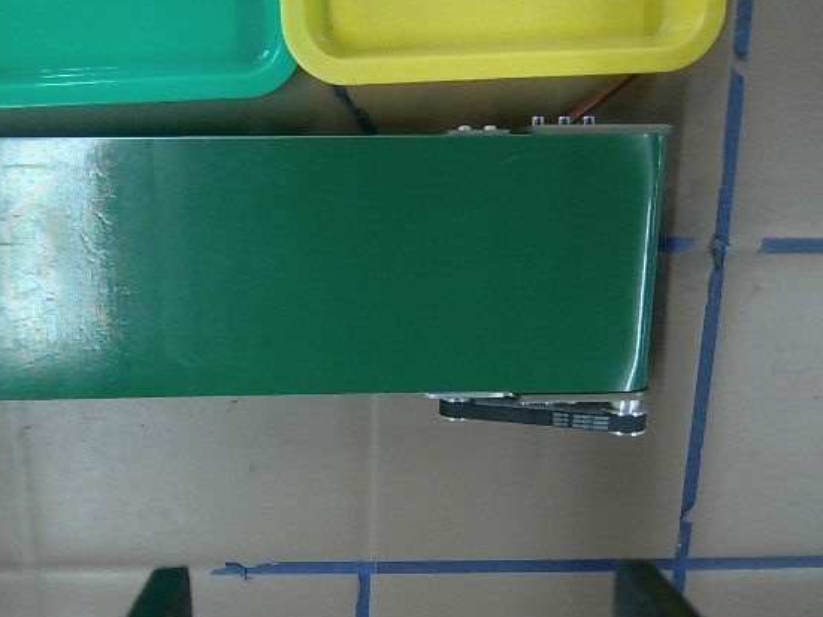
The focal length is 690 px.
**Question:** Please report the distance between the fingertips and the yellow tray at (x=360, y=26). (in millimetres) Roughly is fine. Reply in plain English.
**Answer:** Measured at the fingertips, my distance to the yellow tray at (x=360, y=26) is 363mm.

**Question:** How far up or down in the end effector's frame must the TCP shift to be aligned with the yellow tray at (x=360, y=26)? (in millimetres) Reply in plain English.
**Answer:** The TCP, moving up or down in the gripper's own frame to center on the yellow tray at (x=360, y=26), needs to go 220mm up.

